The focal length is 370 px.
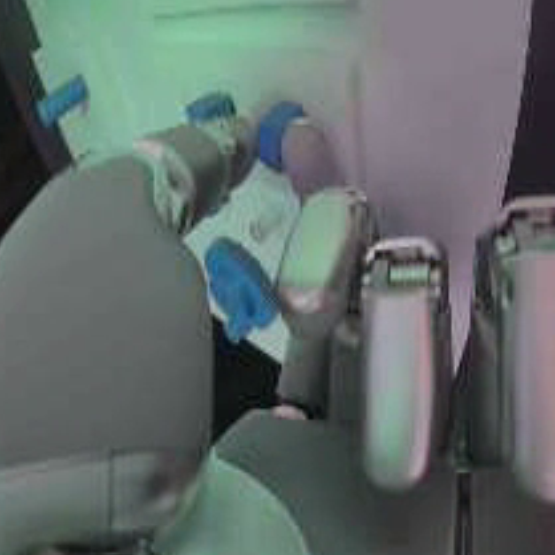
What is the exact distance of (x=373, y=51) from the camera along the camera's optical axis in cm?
10.5

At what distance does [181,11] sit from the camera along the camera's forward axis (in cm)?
13.6

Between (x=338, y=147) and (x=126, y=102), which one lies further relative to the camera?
(x=126, y=102)

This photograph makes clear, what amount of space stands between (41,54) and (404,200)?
0.322m

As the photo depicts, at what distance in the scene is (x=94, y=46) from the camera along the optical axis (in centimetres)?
19.6

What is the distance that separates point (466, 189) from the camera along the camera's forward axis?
0.376ft

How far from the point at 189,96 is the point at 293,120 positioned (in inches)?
2.65

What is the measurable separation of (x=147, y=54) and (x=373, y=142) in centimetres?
12.5

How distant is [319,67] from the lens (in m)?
0.118

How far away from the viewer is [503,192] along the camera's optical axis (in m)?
0.107

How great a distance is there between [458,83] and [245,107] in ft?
0.289

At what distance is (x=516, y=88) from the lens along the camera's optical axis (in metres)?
0.087

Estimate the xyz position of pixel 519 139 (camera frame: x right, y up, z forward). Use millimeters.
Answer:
(77, 32, 97)

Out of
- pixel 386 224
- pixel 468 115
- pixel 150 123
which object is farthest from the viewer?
pixel 150 123

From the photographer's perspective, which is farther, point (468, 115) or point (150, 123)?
point (150, 123)

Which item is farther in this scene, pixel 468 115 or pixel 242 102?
pixel 242 102

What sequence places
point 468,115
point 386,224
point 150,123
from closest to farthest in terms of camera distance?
point 468,115
point 386,224
point 150,123

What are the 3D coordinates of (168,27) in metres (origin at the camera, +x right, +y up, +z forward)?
(-0.052, 0.093, 0.148)

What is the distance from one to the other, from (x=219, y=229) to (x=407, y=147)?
14.0 cm

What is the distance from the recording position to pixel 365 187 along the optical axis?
138 millimetres

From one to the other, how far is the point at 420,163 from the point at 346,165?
0.097ft

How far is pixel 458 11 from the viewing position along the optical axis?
0.084 meters

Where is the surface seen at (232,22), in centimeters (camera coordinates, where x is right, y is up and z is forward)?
(-1.8, 8.0, 12.6)
